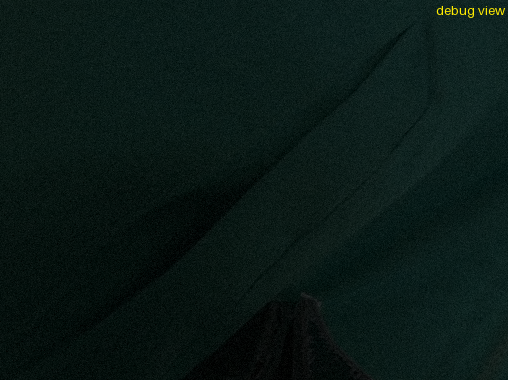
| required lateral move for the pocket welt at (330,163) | right |
